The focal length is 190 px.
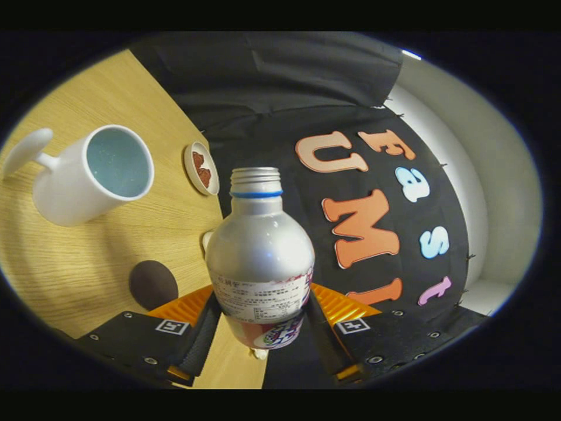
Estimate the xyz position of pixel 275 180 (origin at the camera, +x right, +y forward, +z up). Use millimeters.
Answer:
(-3, 105, 19)

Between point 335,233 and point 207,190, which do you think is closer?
point 207,190

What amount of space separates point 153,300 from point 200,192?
374mm

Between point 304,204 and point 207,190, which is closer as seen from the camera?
point 207,190

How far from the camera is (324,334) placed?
0.257ft

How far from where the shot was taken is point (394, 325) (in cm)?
6.5

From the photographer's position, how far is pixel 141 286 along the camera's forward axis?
186 millimetres

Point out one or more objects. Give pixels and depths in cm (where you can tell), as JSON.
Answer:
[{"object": "dark round coaster", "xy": [152, 284], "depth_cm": 21.1}, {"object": "wooden table", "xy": [124, 99], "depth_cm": 18.8}, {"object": "silver aluminium juice bottle", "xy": [260, 258], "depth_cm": 9.0}, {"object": "small white dish", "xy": [201, 168]}, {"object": "white mug", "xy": [92, 175]}]

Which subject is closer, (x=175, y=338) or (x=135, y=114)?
(x=175, y=338)

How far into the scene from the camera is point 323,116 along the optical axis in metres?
0.849

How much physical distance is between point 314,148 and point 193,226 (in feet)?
2.257

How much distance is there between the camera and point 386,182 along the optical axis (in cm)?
79.9

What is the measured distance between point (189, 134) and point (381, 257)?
0.904 m

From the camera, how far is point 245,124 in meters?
0.819

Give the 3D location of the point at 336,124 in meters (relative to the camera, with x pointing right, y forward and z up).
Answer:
(0.305, 0.877, 0.514)

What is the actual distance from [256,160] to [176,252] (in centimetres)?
66.0

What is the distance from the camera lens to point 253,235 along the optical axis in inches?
3.73

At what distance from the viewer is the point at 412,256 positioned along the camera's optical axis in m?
0.707
